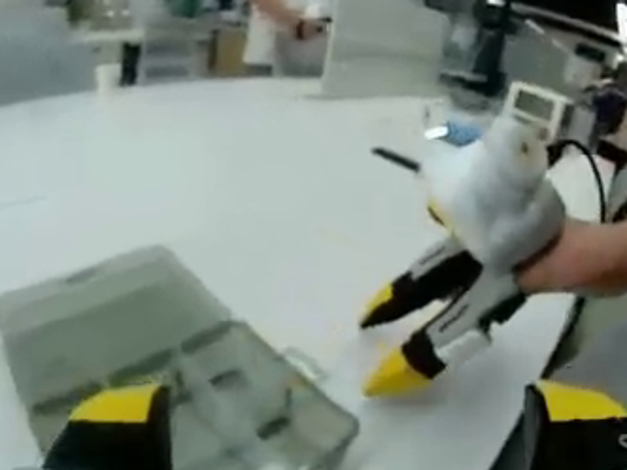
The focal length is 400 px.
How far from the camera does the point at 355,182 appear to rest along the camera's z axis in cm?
64.3

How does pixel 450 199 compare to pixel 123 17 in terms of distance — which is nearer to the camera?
pixel 450 199

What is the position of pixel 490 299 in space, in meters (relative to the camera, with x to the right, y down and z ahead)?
(0.110, 0.041, 0.233)

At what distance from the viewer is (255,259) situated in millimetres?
419

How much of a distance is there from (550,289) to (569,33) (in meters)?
5.370

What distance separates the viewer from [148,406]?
0.095m

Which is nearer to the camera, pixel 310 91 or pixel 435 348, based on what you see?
pixel 435 348

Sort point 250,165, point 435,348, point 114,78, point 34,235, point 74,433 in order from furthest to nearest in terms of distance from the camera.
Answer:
point 114,78
point 250,165
point 34,235
point 435,348
point 74,433

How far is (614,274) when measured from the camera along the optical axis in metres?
0.193

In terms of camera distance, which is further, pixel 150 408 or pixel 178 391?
pixel 178 391

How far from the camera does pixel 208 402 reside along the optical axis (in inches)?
10.03

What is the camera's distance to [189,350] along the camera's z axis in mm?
250

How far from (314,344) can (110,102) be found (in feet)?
2.804

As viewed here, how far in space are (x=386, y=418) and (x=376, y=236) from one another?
0.265 meters

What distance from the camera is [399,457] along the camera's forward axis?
0.788ft

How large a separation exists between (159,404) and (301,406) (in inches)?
6.40

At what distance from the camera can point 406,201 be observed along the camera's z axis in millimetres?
608

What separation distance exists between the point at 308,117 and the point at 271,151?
289mm

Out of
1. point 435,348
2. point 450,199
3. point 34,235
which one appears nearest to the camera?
point 450,199

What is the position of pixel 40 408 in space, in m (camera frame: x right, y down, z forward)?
(-0.162, 0.103, 0.180)

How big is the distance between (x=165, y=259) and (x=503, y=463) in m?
0.326

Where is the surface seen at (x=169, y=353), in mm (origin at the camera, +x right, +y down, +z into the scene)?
(-94, 77, 240)

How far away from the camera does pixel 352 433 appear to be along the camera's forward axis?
0.680 ft
